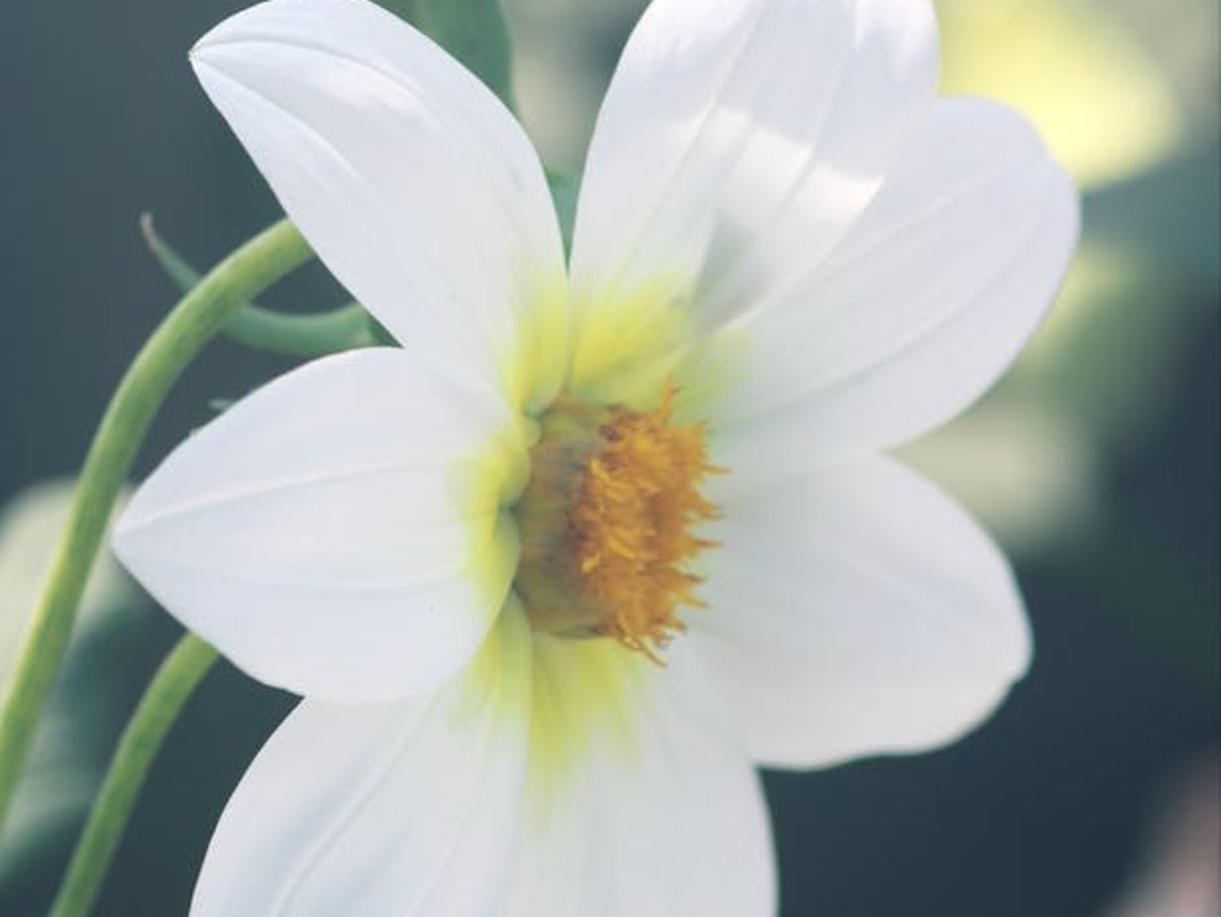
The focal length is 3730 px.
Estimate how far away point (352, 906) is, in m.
0.217
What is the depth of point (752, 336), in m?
0.241
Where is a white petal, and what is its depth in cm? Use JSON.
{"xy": [748, 118], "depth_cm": 23.3}
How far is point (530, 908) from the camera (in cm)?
23.2
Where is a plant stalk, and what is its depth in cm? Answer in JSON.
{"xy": [93, 847], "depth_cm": 24.2}
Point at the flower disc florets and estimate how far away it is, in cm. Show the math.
Position in the image: (615, 523)
Edge pixels: (603, 633), (623, 405)
Span in the image = sqrt((623 - 603)^2 + (633 - 405)^2) = 229 px
Physical span: about 1.5 cm
Distance = focal length * physical span / span in the image = 3730 * 1.5 / 229 = 24.4 cm
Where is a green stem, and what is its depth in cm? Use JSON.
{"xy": [61, 617], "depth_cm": 23.8}
